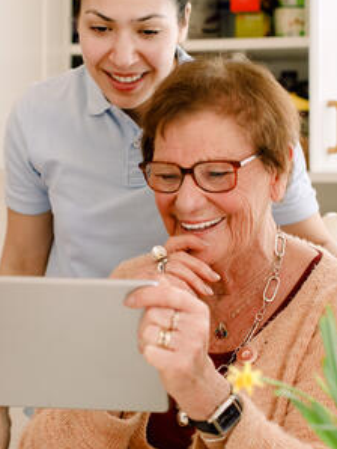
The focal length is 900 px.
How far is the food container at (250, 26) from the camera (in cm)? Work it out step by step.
Endpoints: (233, 25), (271, 25)
Actual span ≈ 10.3 cm
Apparent span = 271 − 233 = 38 px
Distance from the camera = focal length × actual span ÷ apparent span = 900 × 10.3 ÷ 38 = 243.9 cm
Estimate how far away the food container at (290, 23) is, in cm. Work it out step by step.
Endpoints: (273, 21), (307, 21)
Actual span ≈ 9.2 cm
Apparent span = 307 − 273 = 34 px
Distance from the camera = focal length × actual span ÷ apparent span = 900 × 9.2 ÷ 34 = 243.5 cm
